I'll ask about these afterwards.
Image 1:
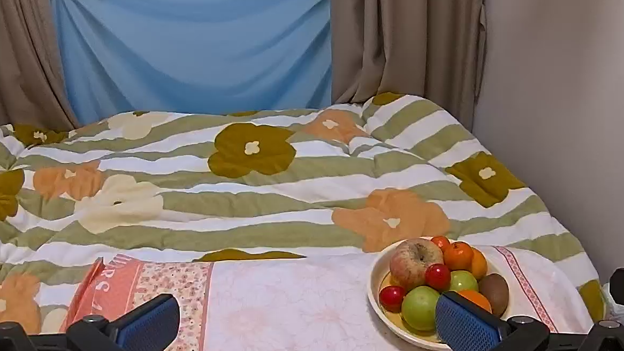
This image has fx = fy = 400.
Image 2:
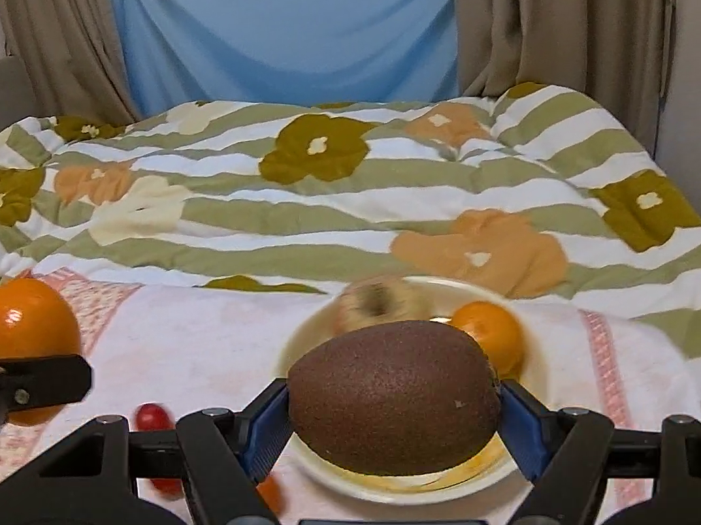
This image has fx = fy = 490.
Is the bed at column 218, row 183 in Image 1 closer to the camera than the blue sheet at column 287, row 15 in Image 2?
yes

